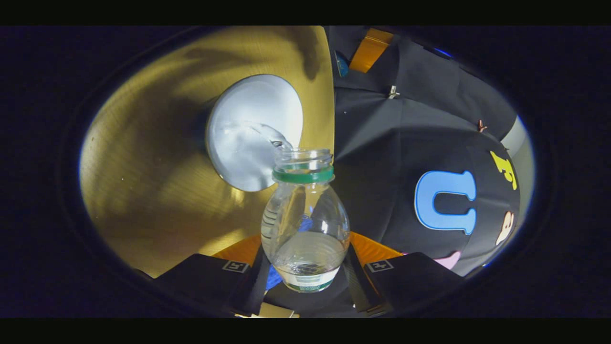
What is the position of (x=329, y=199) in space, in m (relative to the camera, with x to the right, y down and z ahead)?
(0.016, 0.009, 0.094)

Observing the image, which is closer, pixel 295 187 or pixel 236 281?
pixel 236 281

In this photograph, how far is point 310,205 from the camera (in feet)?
0.29

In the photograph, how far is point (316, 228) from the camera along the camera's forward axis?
89 mm

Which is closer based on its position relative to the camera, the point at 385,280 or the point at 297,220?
the point at 385,280

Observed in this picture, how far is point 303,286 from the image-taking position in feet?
0.33

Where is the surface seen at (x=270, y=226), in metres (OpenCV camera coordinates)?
(-0.020, 0.028, 0.095)

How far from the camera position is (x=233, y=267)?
0.07 m

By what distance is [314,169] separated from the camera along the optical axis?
0.09 m

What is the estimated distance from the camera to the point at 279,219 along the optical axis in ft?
0.30

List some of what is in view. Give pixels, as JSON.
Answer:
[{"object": "clear water bottle", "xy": [305, 224]}, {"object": "open white-lined teacup", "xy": [248, 138]}]

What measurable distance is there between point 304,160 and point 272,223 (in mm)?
47

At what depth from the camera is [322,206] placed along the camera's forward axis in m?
0.09

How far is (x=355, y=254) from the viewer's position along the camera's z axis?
0.09 m

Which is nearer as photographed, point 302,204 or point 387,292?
point 387,292

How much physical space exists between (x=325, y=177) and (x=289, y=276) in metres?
0.08

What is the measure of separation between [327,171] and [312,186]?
0.041ft

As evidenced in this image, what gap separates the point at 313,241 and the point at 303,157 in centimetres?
5.6
